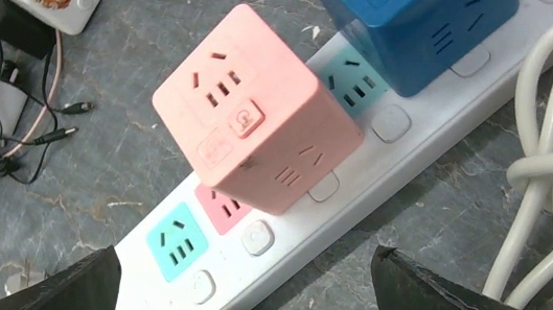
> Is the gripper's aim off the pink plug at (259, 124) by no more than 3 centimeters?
Yes
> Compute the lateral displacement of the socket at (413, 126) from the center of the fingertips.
The side-to-side move that centers the gripper on the socket at (413, 126) is 7 centimeters to the right.
